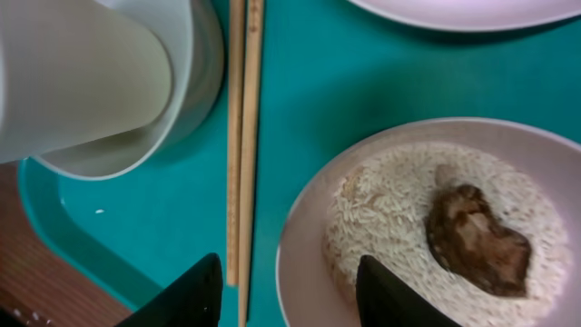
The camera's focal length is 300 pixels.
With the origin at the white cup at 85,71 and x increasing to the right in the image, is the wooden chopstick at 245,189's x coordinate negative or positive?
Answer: Positive.
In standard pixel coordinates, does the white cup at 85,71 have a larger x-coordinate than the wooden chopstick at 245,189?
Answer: No.
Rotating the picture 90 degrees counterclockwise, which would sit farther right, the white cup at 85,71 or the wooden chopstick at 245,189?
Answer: The wooden chopstick.
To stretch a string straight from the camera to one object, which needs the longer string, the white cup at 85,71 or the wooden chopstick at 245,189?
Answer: The wooden chopstick.
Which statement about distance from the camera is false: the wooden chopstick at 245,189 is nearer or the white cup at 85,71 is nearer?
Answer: The wooden chopstick is nearer.
